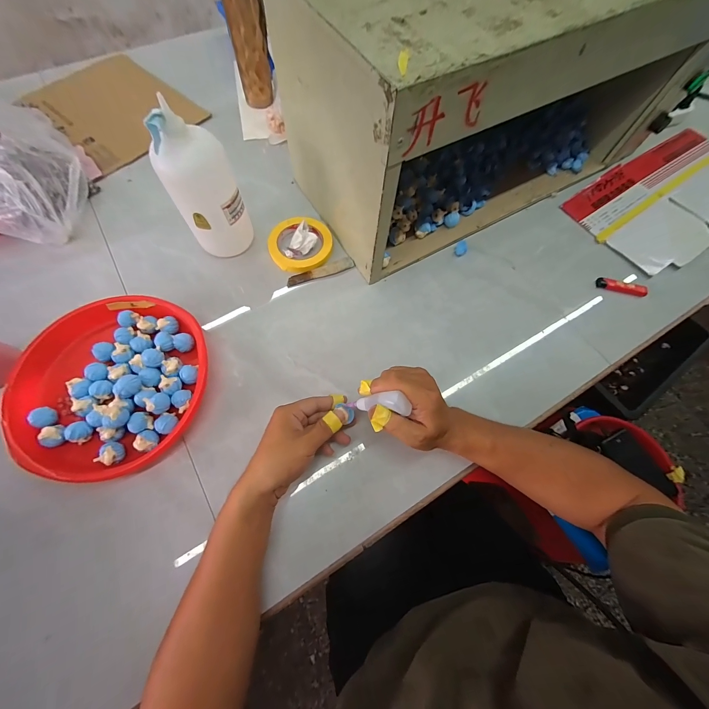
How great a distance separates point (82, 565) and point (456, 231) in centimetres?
71.6

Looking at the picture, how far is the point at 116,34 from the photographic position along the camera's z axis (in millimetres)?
1367

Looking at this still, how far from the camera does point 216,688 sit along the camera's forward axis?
267 millimetres

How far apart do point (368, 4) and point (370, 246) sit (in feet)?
0.77

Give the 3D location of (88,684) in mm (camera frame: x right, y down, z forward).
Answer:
(-281, 348, 318)

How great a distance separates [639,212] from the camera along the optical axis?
0.57 metres

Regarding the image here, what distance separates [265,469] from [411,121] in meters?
0.38

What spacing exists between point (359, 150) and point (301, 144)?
19.8 cm

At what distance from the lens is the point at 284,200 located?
56.6 cm

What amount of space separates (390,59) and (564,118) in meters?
0.53

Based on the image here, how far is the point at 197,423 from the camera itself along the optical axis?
1.385 feet

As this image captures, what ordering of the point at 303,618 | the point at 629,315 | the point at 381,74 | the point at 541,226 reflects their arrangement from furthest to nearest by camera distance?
the point at 303,618 → the point at 541,226 → the point at 629,315 → the point at 381,74

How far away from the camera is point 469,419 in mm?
390

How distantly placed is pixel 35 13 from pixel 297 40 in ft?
5.92

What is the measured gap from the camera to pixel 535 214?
576mm

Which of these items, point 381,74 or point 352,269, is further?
point 352,269

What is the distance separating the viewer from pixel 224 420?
421 mm

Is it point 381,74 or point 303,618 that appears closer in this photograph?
point 381,74

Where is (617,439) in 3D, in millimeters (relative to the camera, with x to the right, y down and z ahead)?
(586, 189, 671)

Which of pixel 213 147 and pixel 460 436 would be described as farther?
pixel 213 147

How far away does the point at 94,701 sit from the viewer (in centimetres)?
31.2

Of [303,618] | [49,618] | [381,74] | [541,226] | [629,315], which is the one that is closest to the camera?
[381,74]

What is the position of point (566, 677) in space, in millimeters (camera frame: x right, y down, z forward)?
(173, 264, 247)
